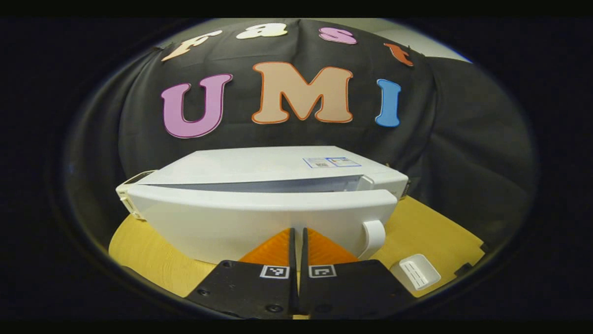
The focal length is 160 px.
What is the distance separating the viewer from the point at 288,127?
1.718 feet

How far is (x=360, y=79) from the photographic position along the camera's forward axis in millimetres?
488

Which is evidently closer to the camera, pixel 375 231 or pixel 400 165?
pixel 375 231

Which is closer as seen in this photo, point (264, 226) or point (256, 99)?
point (264, 226)

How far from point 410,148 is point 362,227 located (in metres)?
0.751

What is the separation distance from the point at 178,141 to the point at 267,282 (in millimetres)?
593

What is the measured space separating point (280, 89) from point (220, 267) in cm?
53.3

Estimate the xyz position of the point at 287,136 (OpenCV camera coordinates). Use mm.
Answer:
(-31, -121, 535)

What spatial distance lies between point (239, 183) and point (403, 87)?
810mm

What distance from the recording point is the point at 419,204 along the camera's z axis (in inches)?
18.67

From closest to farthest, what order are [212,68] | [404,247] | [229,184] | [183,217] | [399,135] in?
1. [183,217]
2. [229,184]
3. [404,247]
4. [212,68]
5. [399,135]

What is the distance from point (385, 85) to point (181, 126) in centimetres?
82.3

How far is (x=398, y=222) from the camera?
1.264 feet

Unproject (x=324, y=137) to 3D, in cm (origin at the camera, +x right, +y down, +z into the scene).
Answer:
(10.3, -12.5, 56.4)

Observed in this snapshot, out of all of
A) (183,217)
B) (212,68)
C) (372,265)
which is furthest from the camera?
(212,68)

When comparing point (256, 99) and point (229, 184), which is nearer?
point (229, 184)

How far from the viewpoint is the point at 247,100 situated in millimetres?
454

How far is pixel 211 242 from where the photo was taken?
15.3 cm

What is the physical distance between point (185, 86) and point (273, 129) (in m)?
0.384

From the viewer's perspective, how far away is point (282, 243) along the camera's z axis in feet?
0.363

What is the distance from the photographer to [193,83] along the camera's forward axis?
37.7cm

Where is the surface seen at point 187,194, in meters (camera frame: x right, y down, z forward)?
(-0.114, 0.031, 0.134)

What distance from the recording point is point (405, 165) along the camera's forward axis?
0.696 m
